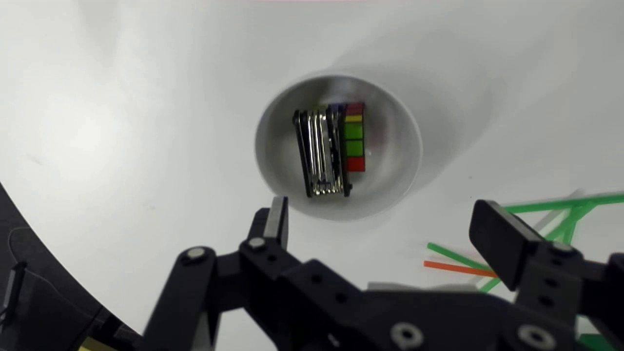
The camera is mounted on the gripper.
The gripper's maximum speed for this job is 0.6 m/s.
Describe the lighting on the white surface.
The white surface is brightly lit, with soft shadows and a glare toward the left.
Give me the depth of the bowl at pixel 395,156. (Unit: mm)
about 358 millimeters
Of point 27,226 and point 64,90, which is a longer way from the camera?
point 27,226
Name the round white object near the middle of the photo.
It is a bowl.
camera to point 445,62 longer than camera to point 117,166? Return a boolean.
false
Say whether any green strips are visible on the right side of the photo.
Yes, there are.
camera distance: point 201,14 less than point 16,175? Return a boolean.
true
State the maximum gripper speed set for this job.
The maximum gripper speed is 0.6 m/s.
